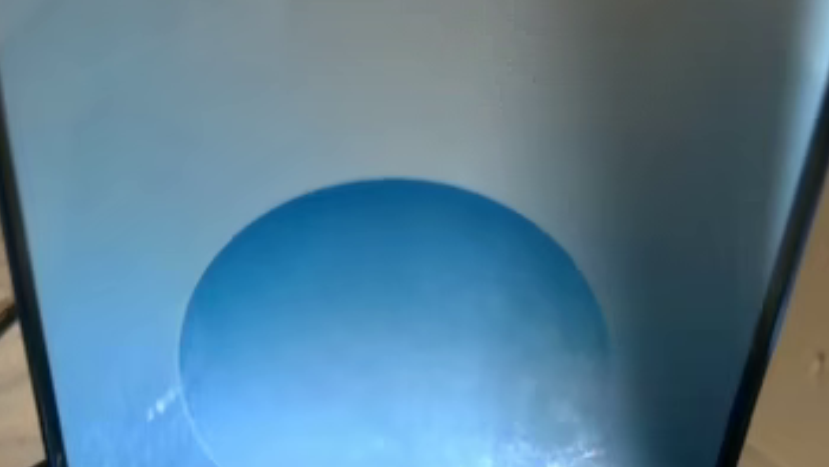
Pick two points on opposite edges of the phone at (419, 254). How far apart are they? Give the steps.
Actual size: about 7.7 cm
Edges: (7, 241), (795, 266)
Size in pixels = sqrt((795 - 7)^2 + (266 - 241)^2) = 788 px
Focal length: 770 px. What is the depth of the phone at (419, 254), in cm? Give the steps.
Distance = focal length * actual size / size in pixels = 770 * 7.7 / 788 = 7.5 cm
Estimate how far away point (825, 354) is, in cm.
81.3
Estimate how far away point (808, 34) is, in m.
0.07
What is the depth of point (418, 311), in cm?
7.8
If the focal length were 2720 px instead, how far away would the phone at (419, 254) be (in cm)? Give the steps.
Distance = focal length * actual size / size in pixels = 2720 * 7.7 / 788 = 26.6 cm
